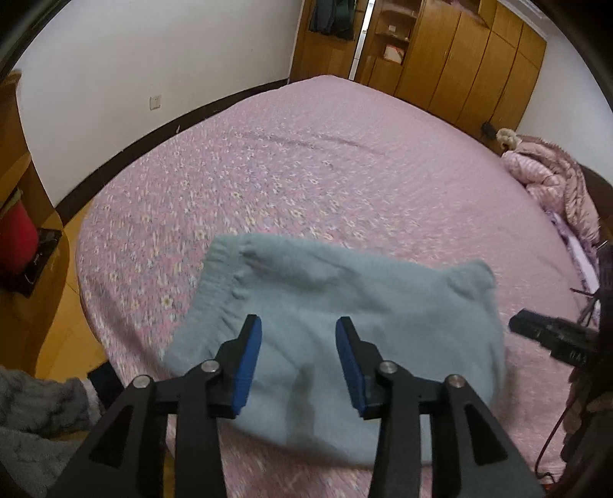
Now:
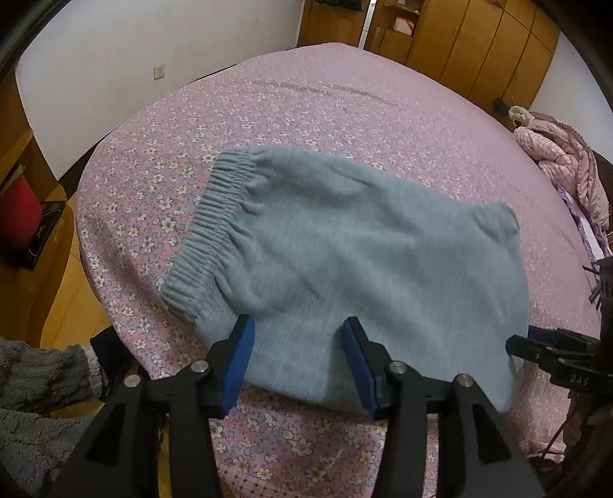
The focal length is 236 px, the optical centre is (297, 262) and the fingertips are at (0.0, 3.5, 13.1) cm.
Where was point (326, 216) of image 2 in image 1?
[306, 301]
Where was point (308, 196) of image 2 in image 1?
[290, 283]
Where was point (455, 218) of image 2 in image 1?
[428, 287]
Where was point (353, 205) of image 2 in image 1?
[331, 288]
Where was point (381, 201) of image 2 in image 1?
[356, 283]
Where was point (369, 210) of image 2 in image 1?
[345, 292]
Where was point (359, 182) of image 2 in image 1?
[336, 267]
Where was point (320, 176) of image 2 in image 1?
[300, 265]
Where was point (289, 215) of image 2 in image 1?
[273, 301]
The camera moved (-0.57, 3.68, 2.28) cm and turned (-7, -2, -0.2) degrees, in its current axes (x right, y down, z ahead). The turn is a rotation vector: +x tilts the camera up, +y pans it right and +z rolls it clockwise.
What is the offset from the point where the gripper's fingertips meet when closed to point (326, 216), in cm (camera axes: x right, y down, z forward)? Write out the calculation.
In image 1: (306, 301)
Lens distortion: small
With the camera's turn undone = (306, 301) rotated by (7, 2, 0.2) degrees = (314, 272)
Parallax in y = 272 - 216 = 56 px
Pixels from centre = 272 - 262 = 10 px
Depth = (focal length × move down - pixels from centre × move ahead) / parallax = (236 × 3.68 - 10 × 2.28) / 56 = (868.48 - 22.8) / 56 = 845.68 / 56 = 15.1 cm
Right of the camera = (x - centre x) × depth / focal length = (326 - 297) × 15.1 / 236 = 1.9 cm
Down from the camera = (y - centre y) × depth / focal length = (216 - 262) × 15.1 / 236 = -2.9 cm
From the fingertips = (right, down, depth) - fingertips = (1.9, -2.9, 15.1) - (0.0, 3.5, 13.1) = (1.9, -6.4, 2.0) cm
Between the fingers? no
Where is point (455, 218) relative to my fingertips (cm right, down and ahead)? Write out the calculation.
In image 1: (428, 287)
Lens distortion: too large to triangulate
Depth by eye ≈ 15.6 cm
Right of the camera ≈ 12.8 cm
Down from the camera ≈ -3.5 cm
From the fingertips = (right, down, depth) - fingertips = (12.8, -3.5, 15.6) - (0.0, 3.5, 13.1) = (12.8, -7.0, 2.5) cm
Between the fingers? no
